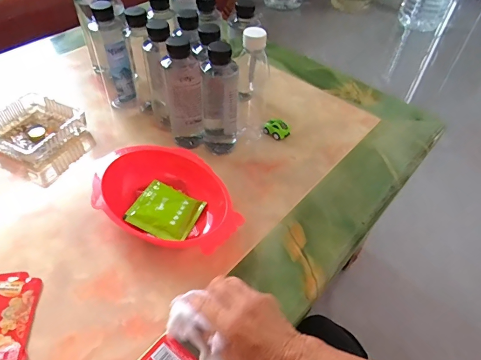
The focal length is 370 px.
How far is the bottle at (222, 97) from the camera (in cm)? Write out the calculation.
Edges: (218, 40), (223, 154)
Actual size ≈ 17.0 cm
Size in the image = sqrt((223 - 218)^2 + (154 - 40)^2) = 114 px
Depth = focal length * actual size / size in the image = 370 * 17.0 / 114 = 55.2 cm
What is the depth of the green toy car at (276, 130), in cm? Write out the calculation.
Edges: (263, 129), (290, 129)
Actual size ≈ 4.6 cm
Size in the image = 290 - 263 = 27 px
Depth = focal length * actual size / size in the image = 370 * 4.6 / 27 = 63.0 cm
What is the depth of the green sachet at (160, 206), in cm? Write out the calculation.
Edges: (136, 199), (193, 228)
Actual size ≈ 8.8 cm
Size in the image = sqrt((193 - 136)^2 + (228 - 199)^2) = 64 px
Depth = focal length * actual size / size in the image = 370 * 8.8 / 64 = 50.9 cm
